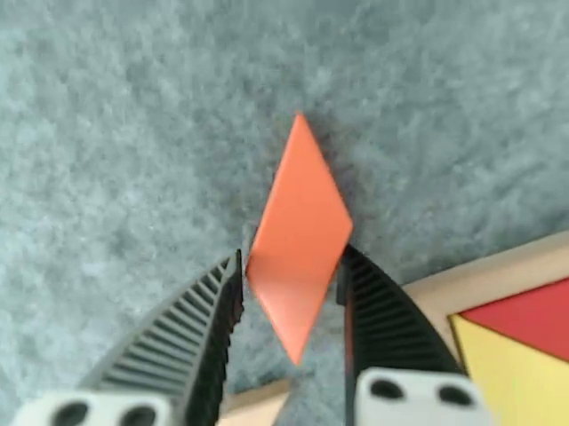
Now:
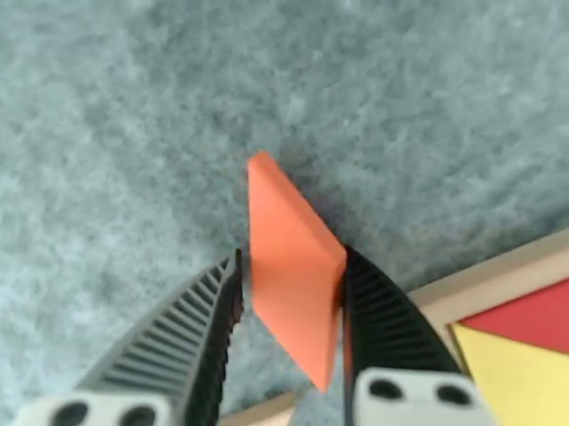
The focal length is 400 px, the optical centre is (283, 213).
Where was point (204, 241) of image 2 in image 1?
[221, 207]
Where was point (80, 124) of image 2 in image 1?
[121, 79]
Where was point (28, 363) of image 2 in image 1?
[28, 318]
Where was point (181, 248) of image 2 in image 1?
[198, 212]
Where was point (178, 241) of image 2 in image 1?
[195, 204]
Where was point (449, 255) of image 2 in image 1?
[453, 245]
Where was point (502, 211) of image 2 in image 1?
[506, 206]
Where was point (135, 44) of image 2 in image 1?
[182, 9]
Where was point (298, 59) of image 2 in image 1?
[326, 39]
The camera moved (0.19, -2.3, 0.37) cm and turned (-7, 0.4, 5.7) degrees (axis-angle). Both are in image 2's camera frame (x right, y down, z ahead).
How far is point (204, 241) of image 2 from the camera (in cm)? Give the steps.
Same point in image 1: (221, 207)
Lens distortion: small
Corrected for the turn = (221, 207) rotated by (7, -0.4, -5.7) degrees = (215, 164)
Parallax in y = 164 - 241 = -77 px
Pixels from centre = 164 - 213 = -49 px
Depth = (focal length * move down - pixels from centre * move ahead) / parallax = (400 * (-2.3) - (-49) * 0.37) / (-77) = (-920 - (-18.13)) / (-77) = -901.87 / (-77) = 11.7 cm
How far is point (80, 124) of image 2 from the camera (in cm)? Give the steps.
Same point in image 1: (121, 79)
Lens distortion: small
Corrected for the turn = (121, 79) rotated by (7, -0.4, -5.7) degrees = (94, 40)
Parallax in y = 40 - 124 = -84 px
Pixels from centre = 40 - 213 = -173 px
Depth = (focal length * move down - pixels from centre * move ahead) / parallax = (400 * (-2.3) - (-173) * 0.37) / (-84) = (-920 - (-64.01)) / (-84) = -855.99 / (-84) = 10.2 cm
